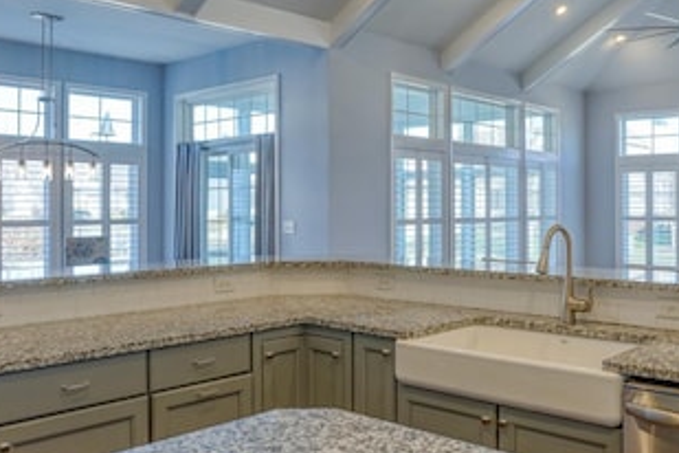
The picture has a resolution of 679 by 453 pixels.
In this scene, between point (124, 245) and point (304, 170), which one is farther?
point (124, 245)

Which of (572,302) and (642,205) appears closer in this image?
(572,302)

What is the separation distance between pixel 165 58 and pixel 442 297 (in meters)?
5.42

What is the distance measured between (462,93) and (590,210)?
10.8 ft

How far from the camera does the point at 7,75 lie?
7.14m

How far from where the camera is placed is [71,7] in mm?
5831

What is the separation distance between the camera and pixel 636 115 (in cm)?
934

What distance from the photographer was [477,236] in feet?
25.8

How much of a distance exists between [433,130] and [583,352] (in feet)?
16.0

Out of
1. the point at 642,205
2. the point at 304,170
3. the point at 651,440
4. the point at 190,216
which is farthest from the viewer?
the point at 642,205

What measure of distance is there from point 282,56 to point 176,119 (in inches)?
77.2

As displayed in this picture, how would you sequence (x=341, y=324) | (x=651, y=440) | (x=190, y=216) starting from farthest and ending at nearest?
(x=190, y=216)
(x=341, y=324)
(x=651, y=440)

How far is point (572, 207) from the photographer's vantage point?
9484 millimetres

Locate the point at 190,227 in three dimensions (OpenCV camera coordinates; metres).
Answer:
(-1.55, 0.01, 7.64)

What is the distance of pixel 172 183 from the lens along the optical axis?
798cm

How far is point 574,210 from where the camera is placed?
9536 millimetres

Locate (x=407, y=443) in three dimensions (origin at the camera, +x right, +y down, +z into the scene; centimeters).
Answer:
(13, 41, 135)

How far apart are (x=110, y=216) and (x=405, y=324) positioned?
5.81 m

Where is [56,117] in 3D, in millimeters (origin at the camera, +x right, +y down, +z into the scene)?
(-2861, -1109, 7482)

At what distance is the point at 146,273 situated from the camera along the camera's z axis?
3324 millimetres

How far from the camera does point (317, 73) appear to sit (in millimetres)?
6239

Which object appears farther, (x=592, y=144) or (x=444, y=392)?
(x=592, y=144)

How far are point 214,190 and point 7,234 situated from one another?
2.02 metres
